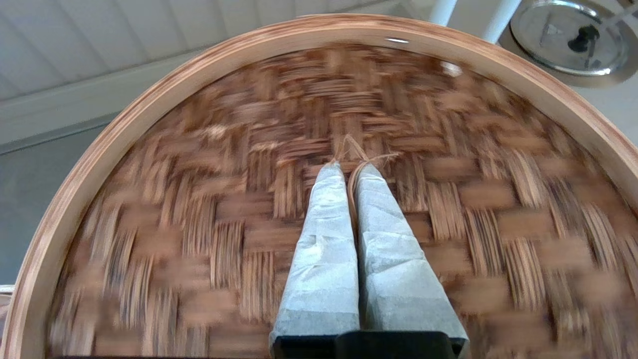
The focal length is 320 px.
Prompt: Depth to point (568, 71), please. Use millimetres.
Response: roughly 713mm

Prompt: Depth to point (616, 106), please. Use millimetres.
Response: roughly 675mm

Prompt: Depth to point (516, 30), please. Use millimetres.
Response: roughly 773mm

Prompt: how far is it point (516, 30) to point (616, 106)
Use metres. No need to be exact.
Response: roughly 0.28m

